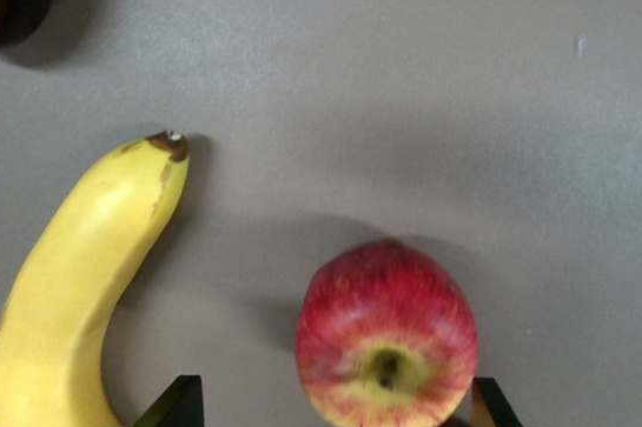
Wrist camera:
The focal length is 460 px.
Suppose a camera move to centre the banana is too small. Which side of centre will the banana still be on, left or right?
left

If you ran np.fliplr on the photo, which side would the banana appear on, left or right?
right

